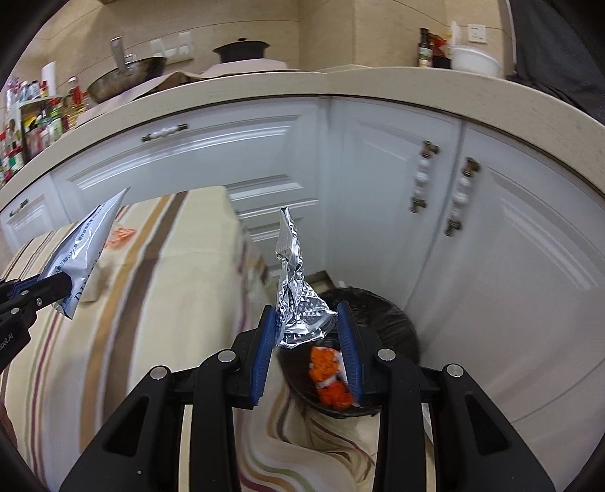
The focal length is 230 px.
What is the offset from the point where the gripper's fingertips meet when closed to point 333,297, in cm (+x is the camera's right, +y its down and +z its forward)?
(5.9, 5.7, 36.5)

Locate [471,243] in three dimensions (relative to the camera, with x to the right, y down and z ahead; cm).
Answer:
(23.7, -1.5, 26.9)

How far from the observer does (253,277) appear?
1.081 feet

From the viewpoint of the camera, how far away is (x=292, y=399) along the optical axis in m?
0.320

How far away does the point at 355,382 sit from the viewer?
0.231 feet

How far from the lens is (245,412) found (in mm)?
178

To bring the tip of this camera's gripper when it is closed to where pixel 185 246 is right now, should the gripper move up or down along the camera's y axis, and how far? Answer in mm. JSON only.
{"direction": "up", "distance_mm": 46}

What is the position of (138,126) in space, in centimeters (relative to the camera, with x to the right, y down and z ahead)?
(-38.7, -29.6, 37.4)

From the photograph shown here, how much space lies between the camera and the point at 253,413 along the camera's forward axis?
202 millimetres

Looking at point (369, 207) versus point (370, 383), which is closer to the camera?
point (370, 383)

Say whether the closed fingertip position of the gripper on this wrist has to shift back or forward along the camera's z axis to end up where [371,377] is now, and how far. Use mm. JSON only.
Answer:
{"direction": "back", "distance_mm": 61}

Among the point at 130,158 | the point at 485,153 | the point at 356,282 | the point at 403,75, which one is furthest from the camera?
the point at 356,282

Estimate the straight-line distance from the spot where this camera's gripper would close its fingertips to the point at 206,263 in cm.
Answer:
15.1

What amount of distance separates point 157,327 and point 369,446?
66.6 cm

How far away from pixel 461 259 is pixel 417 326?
7.70 inches

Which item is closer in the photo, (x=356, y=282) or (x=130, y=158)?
(x=130, y=158)

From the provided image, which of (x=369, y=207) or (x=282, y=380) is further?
(x=369, y=207)

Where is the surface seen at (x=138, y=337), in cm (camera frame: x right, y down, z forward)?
(-14.7, 7.3, 15.6)

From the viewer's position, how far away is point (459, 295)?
30.7 cm

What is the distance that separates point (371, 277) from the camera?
1.883ft

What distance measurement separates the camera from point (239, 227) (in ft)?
1.038

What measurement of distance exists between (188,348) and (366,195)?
46.6 cm

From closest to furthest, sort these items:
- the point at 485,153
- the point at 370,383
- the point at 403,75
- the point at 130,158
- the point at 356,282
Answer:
the point at 370,383, the point at 485,153, the point at 403,75, the point at 130,158, the point at 356,282

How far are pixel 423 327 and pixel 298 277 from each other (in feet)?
1.305

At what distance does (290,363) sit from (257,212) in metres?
0.430

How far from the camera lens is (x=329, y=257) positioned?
828 mm

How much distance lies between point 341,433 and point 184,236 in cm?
65.1
